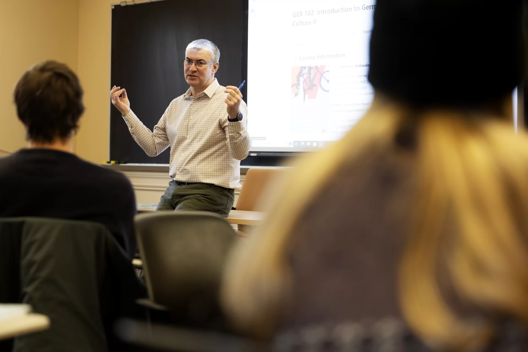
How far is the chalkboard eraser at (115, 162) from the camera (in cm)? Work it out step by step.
Edge pixels: (102, 162), (125, 162)
Real size ≈ 15.1 cm
Size in the image = 125 - 102 = 23 px
Focal length ≈ 1590 px
Depth = focal length × real size / size in the image = 1590 × 15.1 / 23 = 1043.9 cm
